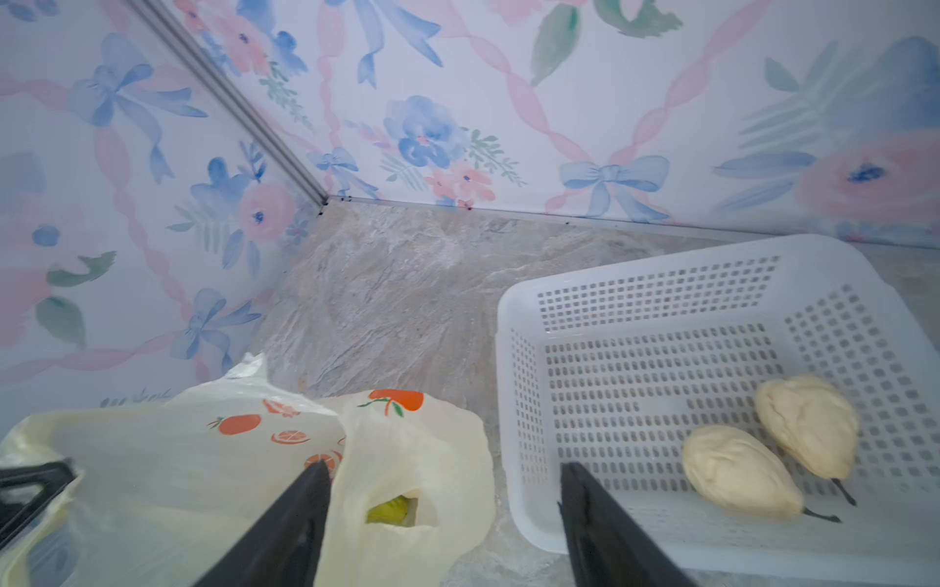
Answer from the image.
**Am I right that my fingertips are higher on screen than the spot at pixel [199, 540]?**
Yes.

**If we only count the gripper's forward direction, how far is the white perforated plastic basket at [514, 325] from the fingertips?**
Approx. 0.302 metres.

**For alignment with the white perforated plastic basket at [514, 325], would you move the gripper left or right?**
Right.

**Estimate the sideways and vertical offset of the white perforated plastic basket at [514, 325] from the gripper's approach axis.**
Right: 0.081 metres; down: 0.136 metres.

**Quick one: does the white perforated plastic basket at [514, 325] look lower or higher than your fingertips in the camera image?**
Higher.

